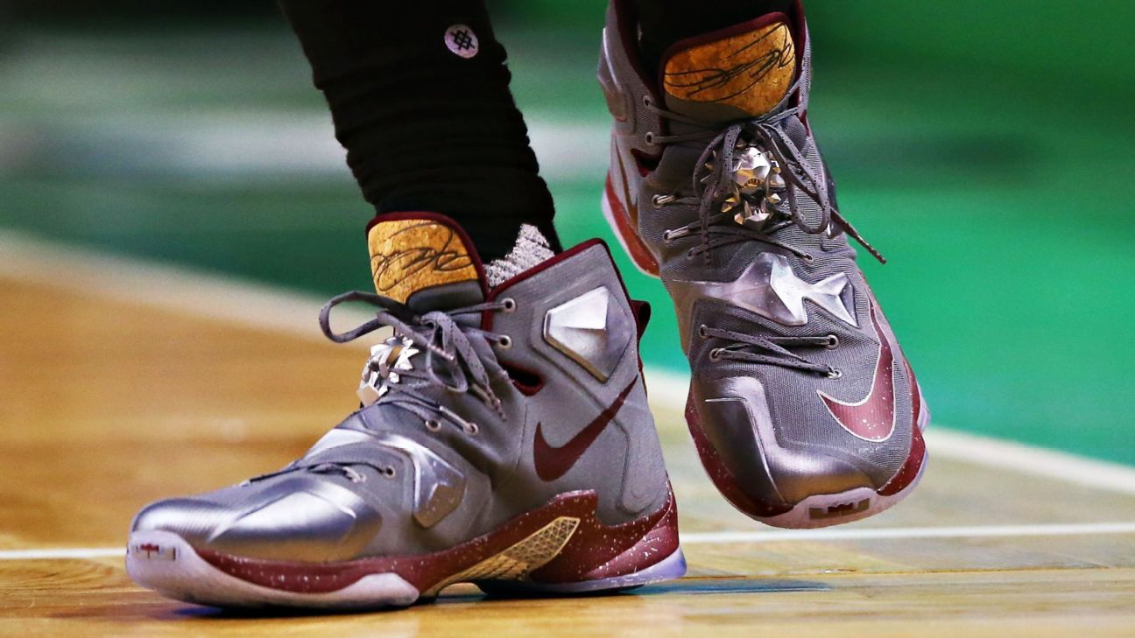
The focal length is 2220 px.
I want to know how far the point at (427, 136) is from the camera. No need to be exact.
1116 millimeters
At what distance from the camera does the gold tongue tag at (736, 69) appear? No need to be exact.
1238 millimeters
For this image, determine the depth of the gray nike sneaker at (448, 450). No need to be exact.
1085 millimeters
Between the maroon nike swoosh at (877, 398) and the maroon midsole at (448, 562), which is nearer the lens?
the maroon midsole
How much is the distance from the gold tongue tag at (736, 69) to the maroon midsole at (448, 562)? No need to be exact.
339 millimeters
Give me the depth of the point at (391, 31). No need to be exact.
1112 millimeters
